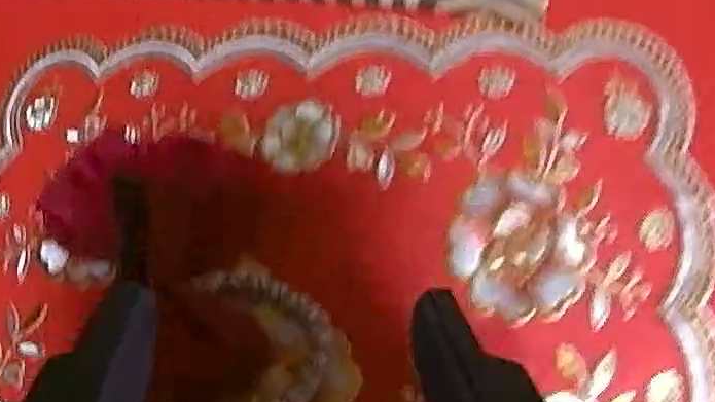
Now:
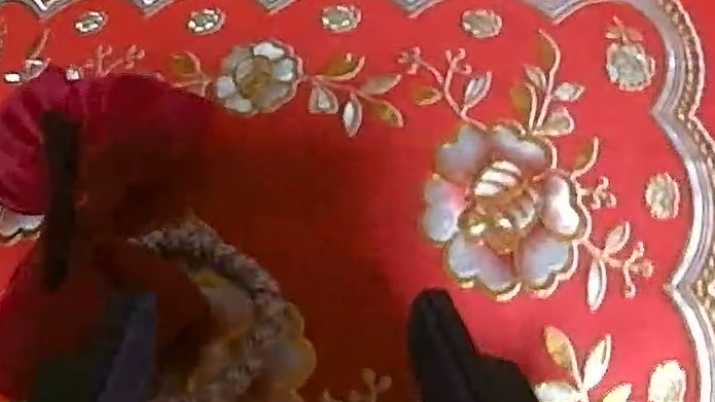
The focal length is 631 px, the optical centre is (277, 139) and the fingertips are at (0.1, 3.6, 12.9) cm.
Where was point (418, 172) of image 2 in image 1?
[444, 215]
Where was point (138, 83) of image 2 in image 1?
[196, 144]
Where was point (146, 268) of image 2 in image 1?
[211, 308]
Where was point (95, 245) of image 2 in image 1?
[166, 287]
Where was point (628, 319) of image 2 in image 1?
[627, 336]
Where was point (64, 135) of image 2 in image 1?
[129, 194]
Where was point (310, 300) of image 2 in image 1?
[355, 329]
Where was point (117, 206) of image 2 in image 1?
[183, 254]
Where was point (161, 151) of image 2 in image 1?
[219, 204]
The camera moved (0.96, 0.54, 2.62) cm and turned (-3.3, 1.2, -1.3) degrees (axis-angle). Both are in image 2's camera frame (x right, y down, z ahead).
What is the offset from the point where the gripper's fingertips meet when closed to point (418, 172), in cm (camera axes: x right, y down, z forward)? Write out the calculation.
Same point in image 1: (444, 215)
Lens distortion: too large to triangulate
Depth by eye ≈ 16.9 cm
Right of the camera = (x − centre x) × depth / focal length = (418 − 277) × 16.9 / 631 = 3.8 cm
Down from the camera = (y − centre y) × depth / focal length = (172 − 139) × 16.9 / 631 = 0.9 cm
From the fingertips = (right, down, depth) − fingertips = (3.8, 0.9, 16.9) − (0.1, 3.6, 12.9) = (3.7, -2.7, 4.0) cm
If I closed now, would that point be between the fingertips? no
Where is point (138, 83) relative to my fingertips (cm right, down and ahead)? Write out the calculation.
Same point in image 1: (196, 144)
Lens distortion: small
With the camera's turn undone = (196, 144) rotated by (3.3, -1.2, 1.3) degrees = (183, 106)
Shift in x = 183 − 138 = 45 px
Pixels from centre = 183 − 277 = -94 px
Depth = (focal length × move right − pixels from centre × move ahead) / shift = (631 × 0.96 − (-94) × 2.62) / 45 = (605.76 − (-246.28)) / 45 = 852.04 / 45 = 18.9 cm
Right of the camera = (x − centre x) × depth / focal length = (138 − 277) × 18.9 / 631 = -4.2 cm
Down from the camera = (y − centre y) × depth / focal length = (83 − 139) × 18.9 / 631 = -1.7 cm
From the fingertips = (right, down, depth) − fingertips = (-4.2, -1.7, 18.9) − (0.1, 3.6, 12.9) = (-4.3, -5.3, 6.0) cm
If I closed now, would that point be between the fingertips? no
